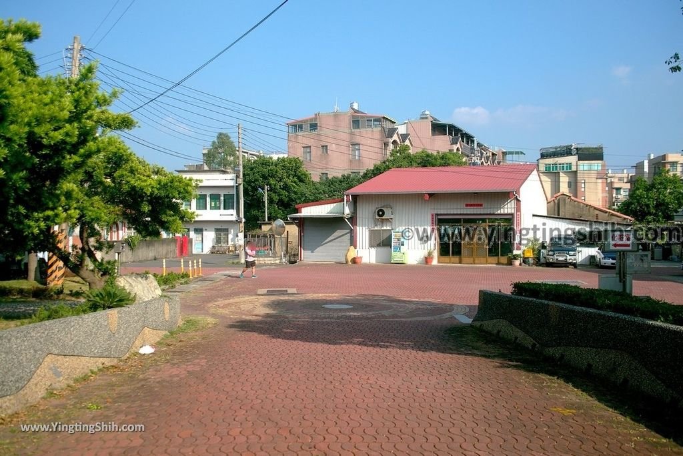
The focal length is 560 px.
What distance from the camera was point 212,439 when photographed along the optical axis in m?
5.25

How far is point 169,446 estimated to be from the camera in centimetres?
508

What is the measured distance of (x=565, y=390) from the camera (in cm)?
699

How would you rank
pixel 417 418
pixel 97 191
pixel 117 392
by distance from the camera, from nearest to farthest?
pixel 417 418 < pixel 117 392 < pixel 97 191

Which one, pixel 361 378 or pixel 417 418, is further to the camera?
pixel 361 378

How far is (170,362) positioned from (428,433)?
4651 mm

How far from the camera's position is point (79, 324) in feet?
24.2

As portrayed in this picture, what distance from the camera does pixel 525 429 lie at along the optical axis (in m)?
5.59

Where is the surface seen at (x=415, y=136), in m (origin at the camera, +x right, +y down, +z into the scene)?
(9.04, -11.21, 69.00)

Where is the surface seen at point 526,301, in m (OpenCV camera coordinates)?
(3.14, 1.24, 9.53)

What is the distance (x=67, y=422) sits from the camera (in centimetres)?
579

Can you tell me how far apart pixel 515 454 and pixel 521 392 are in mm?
2097

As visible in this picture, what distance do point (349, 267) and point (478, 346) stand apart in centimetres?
2248

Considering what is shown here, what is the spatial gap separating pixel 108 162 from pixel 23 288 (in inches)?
286

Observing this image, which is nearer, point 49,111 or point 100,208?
point 49,111

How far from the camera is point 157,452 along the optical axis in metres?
4.96

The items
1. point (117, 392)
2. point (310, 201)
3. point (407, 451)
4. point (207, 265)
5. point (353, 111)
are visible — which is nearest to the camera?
point (407, 451)

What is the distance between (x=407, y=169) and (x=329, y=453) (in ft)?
115

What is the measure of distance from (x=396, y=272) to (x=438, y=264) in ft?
20.9

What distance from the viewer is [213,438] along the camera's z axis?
5.26 metres

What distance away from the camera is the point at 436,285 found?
2169 cm

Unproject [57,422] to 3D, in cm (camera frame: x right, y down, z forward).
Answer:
(-291, 199, 576)

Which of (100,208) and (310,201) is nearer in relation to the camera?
(100,208)
